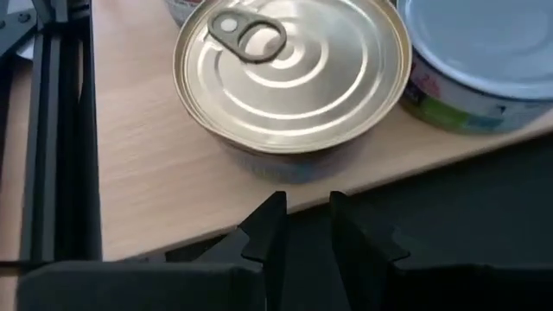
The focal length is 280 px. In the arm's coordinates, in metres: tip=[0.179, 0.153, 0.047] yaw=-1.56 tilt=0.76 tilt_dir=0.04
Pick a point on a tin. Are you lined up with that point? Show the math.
Tin: pixel (290, 68)
Spot straight below the gripper: (299, 231)
Offset right in the picture ≈ -0.004 m
Offset up in the picture ≈ 0.047 m
Picture right, in the arm's axes = (cos(yaw), sin(yaw)) = (cos(-1.56), sin(-1.56)) = (0.011, -1.000)
Picture up, in the arm's axes = (-sin(yaw), cos(yaw)) = (1.000, 0.011)
Move = offset right × picture right + offset up × picture up = -0.004 × (0.011, -1.000) + 0.047 × (1.000, 0.011) = (0.047, 0.005) m
New position = tip + move = (0.179, 0.153) + (0.047, 0.005) = (0.226, 0.158) m
Distance to move = √(0.047² + 0.005²) = 0.047 m
Lined up (within 0.02 m)? 0.047 ≥ 0.02, so no
